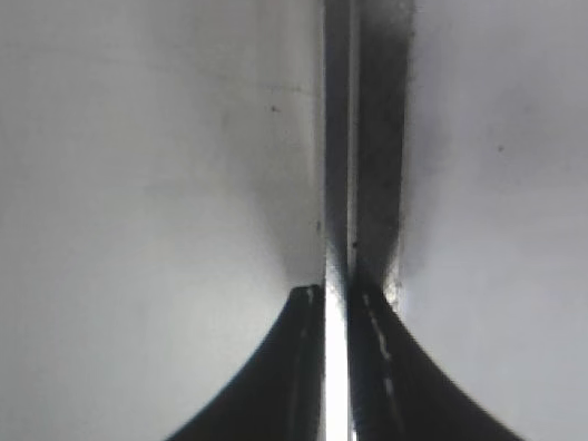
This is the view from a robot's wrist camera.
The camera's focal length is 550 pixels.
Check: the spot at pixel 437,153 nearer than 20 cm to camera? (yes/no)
yes
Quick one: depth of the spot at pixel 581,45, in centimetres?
It's roughly 9.6 cm from the lens.
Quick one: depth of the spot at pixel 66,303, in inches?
About 5.1 in from the camera.
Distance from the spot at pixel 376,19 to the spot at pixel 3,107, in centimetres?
My estimate is 7.5 cm.
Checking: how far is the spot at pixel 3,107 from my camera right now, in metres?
0.110 m or so.
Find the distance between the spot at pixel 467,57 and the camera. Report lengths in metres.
0.099 m from the camera.
